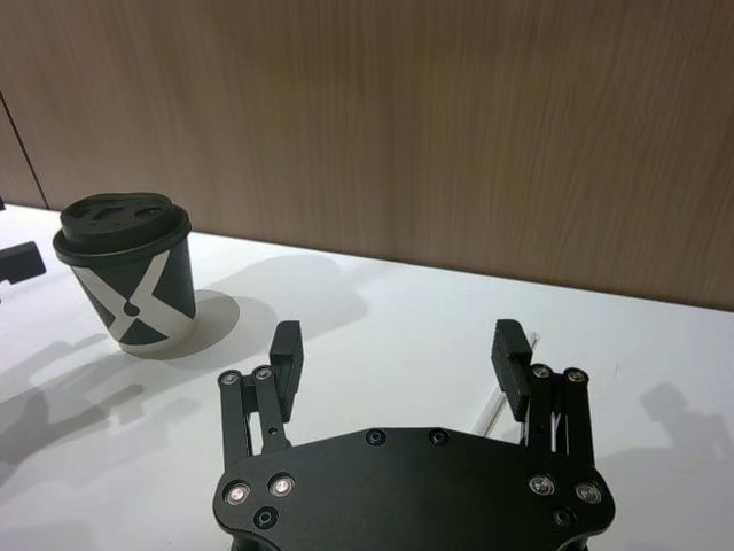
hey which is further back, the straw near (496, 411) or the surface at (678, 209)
the surface at (678, 209)

